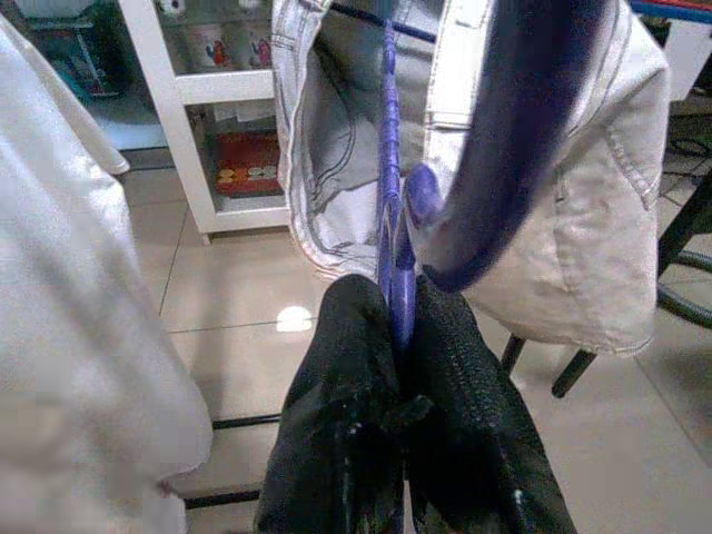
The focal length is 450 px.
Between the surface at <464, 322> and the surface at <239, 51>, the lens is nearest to the surface at <464, 322>.
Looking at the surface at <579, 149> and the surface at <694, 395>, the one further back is the surface at <694, 395>.
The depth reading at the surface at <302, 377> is 2.6 inches.
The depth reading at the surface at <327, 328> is 2.8 inches.
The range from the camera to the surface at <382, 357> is 2.6 inches.
